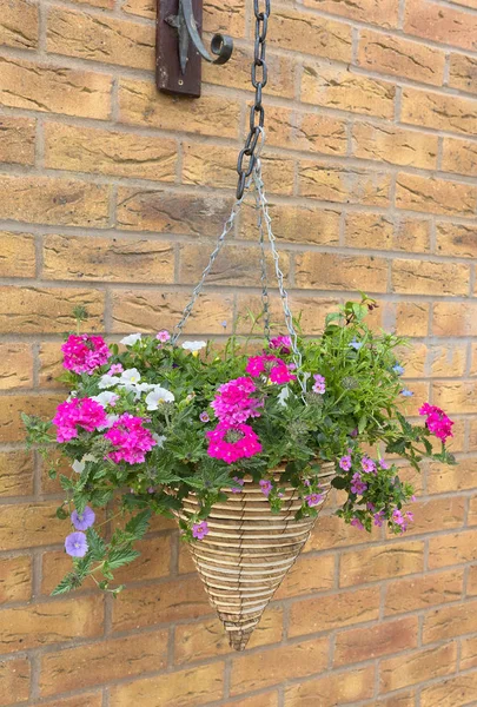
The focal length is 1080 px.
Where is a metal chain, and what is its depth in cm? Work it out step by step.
Location: (278, 272)
Edge pixels: (257, 159), (304, 392)
Apparent size = √((304 - 257)² + (392 - 159)²) = 238 px
Physical size ≈ 34.1 cm
Distance from the camera = focal length · physical size / apparent size = 1080 · 34.1 / 238 = 154.7 cm
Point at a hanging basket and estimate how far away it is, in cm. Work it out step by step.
Location: (250, 553)
Edge pixels: (222, 621), (280, 470)
Apparent size = √((280 - 222)² + (621 - 470)²) = 162 px
Physical size ≈ 22.5 cm
Distance from the camera = focal length · physical size / apparent size = 1080 · 22.5 / 162 = 150.0 cm
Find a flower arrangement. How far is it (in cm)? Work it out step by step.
Location: (229, 430)
Edge pixels: (45, 455), (444, 413)
Apparent size = √((444 - 45)² + (455 - 413)²) = 401 px
Physical size ≈ 54.8 cm
Distance from the camera = focal length · physical size / apparent size = 1080 · 54.8 / 401 = 147.6 cm
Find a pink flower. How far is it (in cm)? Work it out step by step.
Location: (232, 442)
Edge pixels: (209, 442), (260, 444)
Apparent size = √((260 - 209)² + (444 - 442)²) = 51 px
Physical size ≈ 6.7 cm
Distance from the camera = focal length · physical size / apparent size = 1080 · 6.7 / 51 = 141.9 cm
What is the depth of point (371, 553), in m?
2.002
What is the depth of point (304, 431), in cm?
141.9
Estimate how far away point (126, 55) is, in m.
1.678
